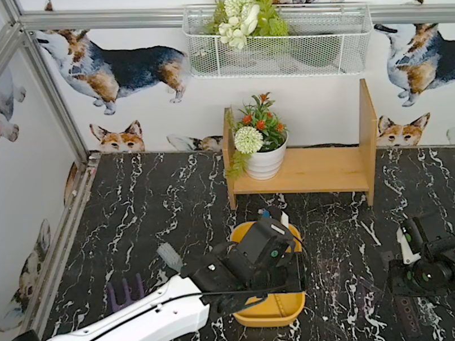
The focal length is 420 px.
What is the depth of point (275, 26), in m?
0.837
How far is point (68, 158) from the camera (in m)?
1.224
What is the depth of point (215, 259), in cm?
58.9
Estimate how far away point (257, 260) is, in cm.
58.7
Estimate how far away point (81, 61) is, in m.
1.037
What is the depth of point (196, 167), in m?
1.210
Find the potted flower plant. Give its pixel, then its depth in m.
(259, 138), 0.949 m
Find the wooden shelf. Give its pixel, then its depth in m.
(304, 170), 1.091 m
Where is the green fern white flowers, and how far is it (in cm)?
(241, 14), 80.7 cm
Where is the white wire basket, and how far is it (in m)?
(224, 40), 0.844 m
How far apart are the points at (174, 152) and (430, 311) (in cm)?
81.0
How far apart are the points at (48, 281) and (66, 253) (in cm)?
7.5
